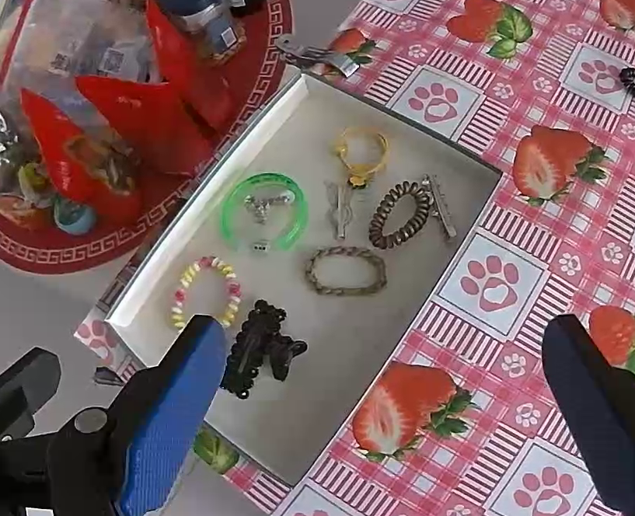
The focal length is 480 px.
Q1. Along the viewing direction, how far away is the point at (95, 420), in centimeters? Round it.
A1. 9 centimeters

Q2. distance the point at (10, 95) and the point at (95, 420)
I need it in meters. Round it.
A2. 0.79 meters

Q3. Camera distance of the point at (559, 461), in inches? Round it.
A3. 12 inches

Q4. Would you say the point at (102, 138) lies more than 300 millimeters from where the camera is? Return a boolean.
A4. true

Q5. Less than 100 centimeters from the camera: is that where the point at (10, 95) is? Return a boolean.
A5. true

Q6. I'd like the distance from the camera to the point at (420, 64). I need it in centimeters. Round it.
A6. 43 centimeters

